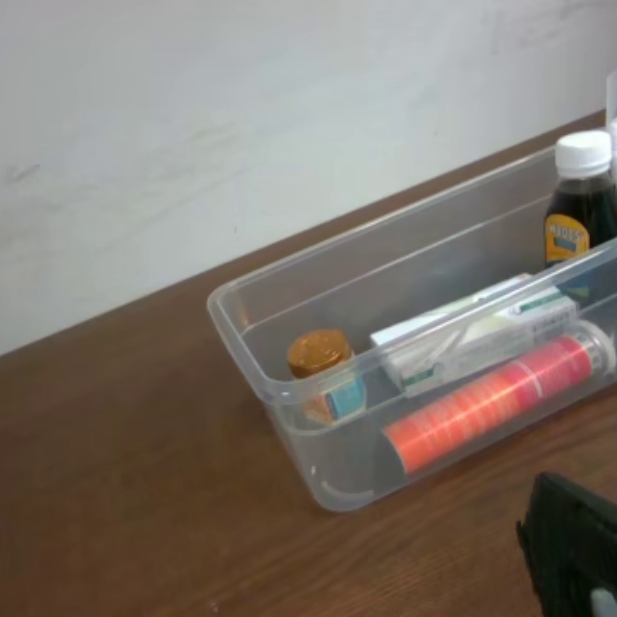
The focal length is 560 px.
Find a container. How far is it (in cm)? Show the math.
Location: (417, 259)
Edges: (482, 177), (585, 394)
Span in the image = √((585 - 482)² + (394 - 177)²) = 240 px
Physical span ≈ 15.7 cm
Depth = focal length · physical span / span in the image = 560 · 15.7 / 240 = 36.6 cm
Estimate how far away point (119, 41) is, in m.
0.532
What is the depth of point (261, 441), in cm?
37.6
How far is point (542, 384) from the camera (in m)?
0.307
